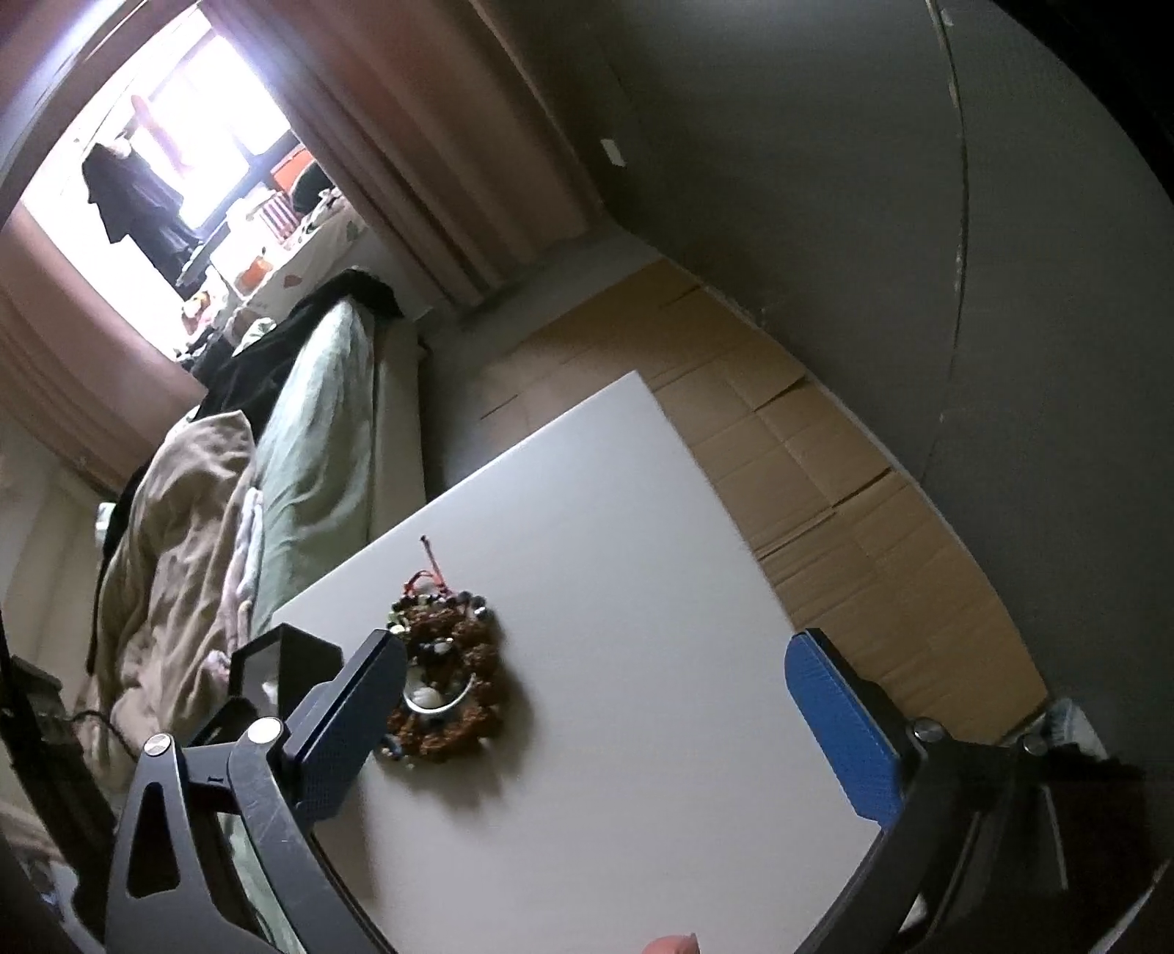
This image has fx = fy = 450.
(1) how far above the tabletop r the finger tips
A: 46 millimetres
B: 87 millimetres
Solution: B
